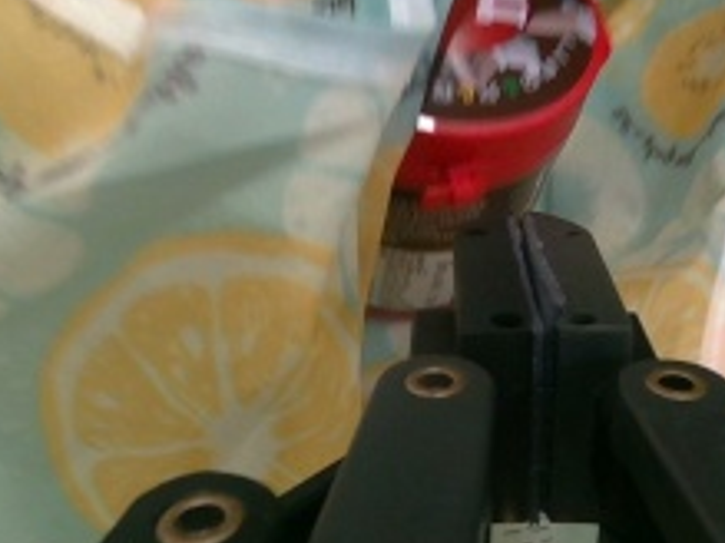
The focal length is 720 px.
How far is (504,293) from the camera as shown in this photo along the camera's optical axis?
0.09m

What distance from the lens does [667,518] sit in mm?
59

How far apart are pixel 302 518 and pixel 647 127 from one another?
16.4cm

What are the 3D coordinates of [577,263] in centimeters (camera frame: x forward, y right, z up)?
(9.7, 3.0, 0.1)

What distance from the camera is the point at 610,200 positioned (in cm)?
19.0

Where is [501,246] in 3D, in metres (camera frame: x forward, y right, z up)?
(0.108, 0.021, 0.004)

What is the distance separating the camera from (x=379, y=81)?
12.1 cm

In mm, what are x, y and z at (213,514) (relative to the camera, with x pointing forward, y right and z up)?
(66, -13, -22)

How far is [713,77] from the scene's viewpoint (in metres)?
0.19

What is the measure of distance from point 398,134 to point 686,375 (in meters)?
0.07

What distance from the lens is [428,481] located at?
0.200 feet

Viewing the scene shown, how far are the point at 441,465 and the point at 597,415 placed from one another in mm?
25

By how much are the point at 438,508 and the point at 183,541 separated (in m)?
0.02

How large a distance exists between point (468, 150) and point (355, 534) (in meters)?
0.08

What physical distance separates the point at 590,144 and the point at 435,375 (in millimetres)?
136

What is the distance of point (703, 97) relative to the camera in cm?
18.9

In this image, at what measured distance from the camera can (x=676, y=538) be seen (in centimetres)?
5.7

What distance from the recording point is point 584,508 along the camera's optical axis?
0.08 metres
